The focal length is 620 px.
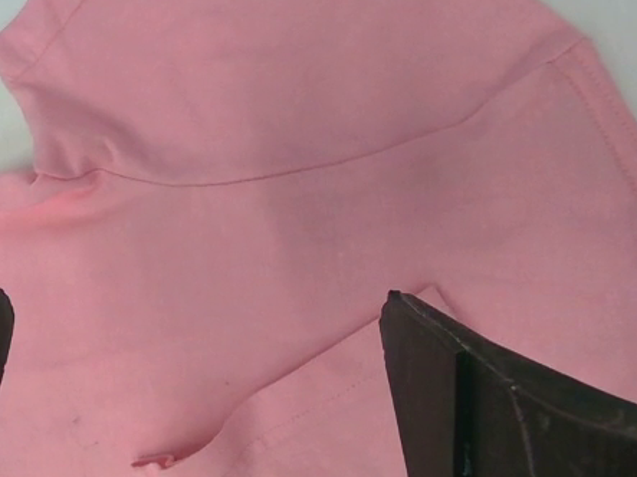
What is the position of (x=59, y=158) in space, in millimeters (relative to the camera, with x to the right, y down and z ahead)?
(-118, -36, 265)

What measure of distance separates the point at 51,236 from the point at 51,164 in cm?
3.3

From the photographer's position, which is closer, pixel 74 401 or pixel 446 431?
pixel 446 431

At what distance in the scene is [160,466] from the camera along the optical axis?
262 mm

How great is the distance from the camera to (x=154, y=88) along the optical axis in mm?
256

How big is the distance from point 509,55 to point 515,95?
0.015 meters

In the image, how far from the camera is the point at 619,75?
0.750 ft

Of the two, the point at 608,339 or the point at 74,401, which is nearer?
the point at 608,339

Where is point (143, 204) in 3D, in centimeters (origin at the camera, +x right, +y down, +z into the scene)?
(-7.6, -1.5, 26.0)

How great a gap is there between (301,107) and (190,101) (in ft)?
0.155

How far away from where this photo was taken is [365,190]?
244 millimetres

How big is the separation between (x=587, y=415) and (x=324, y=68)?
0.620ft

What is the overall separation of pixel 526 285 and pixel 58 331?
198 mm

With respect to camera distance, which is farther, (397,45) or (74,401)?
(74,401)

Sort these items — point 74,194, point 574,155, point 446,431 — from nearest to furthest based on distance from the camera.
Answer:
point 446,431, point 574,155, point 74,194

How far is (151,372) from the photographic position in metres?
0.263

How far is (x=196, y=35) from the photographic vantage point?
25.2 cm

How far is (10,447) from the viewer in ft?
0.907

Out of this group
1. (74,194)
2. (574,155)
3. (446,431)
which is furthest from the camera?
(74,194)

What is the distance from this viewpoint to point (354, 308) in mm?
247

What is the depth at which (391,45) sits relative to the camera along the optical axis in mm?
240

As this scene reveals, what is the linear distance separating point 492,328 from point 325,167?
86 millimetres

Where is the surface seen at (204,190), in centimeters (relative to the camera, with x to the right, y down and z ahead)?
(-4.8, -2.0, 25.5)
